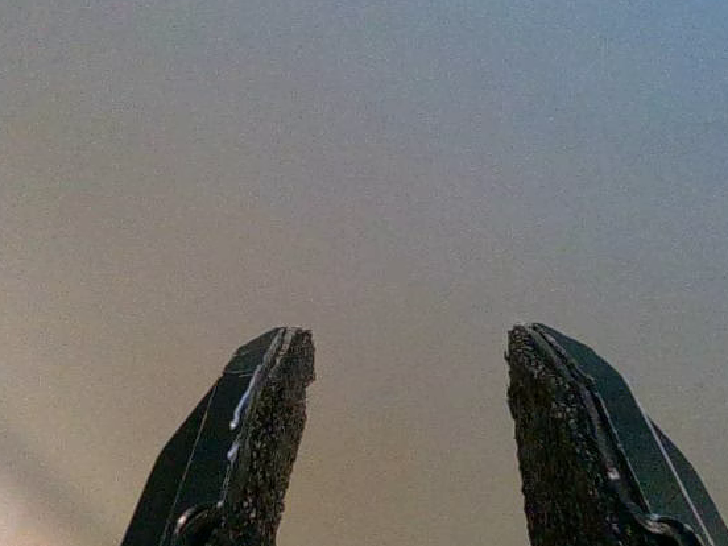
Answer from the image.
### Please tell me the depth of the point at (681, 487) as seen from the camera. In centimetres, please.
6.7

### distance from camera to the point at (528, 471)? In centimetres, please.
9.9

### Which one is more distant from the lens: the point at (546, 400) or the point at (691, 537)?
point at (546, 400)

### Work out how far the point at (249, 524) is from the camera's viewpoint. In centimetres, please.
7.8

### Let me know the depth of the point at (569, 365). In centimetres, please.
8.6

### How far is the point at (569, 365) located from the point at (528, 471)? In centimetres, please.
2.5

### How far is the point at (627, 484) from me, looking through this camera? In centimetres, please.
6.8

